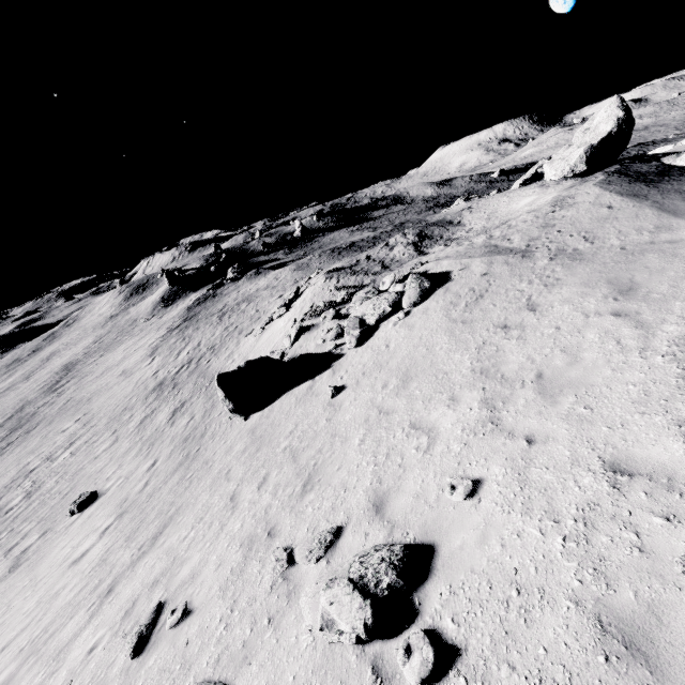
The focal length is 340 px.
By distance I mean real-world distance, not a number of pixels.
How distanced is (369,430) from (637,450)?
5.74m

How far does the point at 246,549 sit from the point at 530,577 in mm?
6125

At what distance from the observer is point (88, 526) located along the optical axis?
49.2ft

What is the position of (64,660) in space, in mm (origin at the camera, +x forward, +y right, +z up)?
(8219, -6665, -7641)

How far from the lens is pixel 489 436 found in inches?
263

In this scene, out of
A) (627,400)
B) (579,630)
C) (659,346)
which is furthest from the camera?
(659,346)

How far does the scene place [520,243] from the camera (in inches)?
574

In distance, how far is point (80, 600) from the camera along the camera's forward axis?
1030 centimetres

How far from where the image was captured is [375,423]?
31.3 ft

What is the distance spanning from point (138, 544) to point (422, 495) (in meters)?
10.4

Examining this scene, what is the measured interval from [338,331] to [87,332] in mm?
78334

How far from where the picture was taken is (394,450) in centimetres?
812

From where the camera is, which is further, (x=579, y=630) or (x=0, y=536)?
(x=0, y=536)

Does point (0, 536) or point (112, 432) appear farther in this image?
point (112, 432)

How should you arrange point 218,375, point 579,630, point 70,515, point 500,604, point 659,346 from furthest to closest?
point 70,515 > point 218,375 > point 659,346 > point 500,604 > point 579,630

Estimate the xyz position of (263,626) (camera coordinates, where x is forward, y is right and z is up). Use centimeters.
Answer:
(586, -134, -486)

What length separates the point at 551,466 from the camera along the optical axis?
5.45 meters

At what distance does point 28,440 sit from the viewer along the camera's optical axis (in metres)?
31.5

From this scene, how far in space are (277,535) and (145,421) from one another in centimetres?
1976

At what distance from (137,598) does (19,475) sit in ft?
86.1

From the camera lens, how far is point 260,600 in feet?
21.0

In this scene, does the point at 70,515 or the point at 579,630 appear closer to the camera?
the point at 579,630

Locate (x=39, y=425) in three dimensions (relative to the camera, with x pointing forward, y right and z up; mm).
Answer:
(33844, -29983, -8197)
